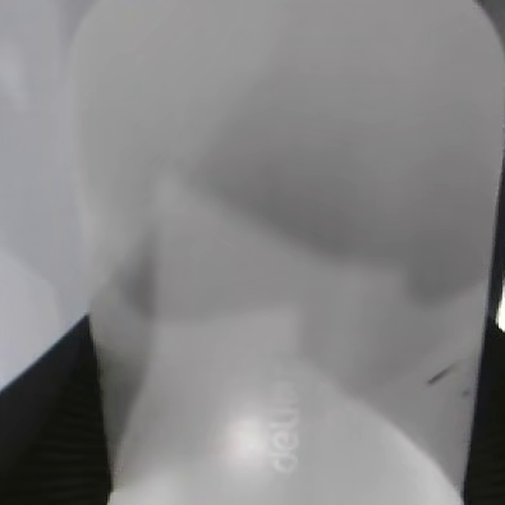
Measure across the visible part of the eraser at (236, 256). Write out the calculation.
True span ≈ 6.0 cm
Edges: (93, 256), (491, 256)
Apparent span = 491 - 93 = 398 px
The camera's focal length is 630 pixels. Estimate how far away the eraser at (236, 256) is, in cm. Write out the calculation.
Depth = focal length * true span / apparent span = 630 * 6.0 / 398 = 9.5 cm
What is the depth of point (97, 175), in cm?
9.3
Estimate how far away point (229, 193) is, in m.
0.09
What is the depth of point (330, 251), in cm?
9.4
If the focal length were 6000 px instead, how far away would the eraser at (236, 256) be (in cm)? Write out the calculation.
Depth = focal length * true span / apparent span = 6000 * 6.0 / 398 = 90.5 cm
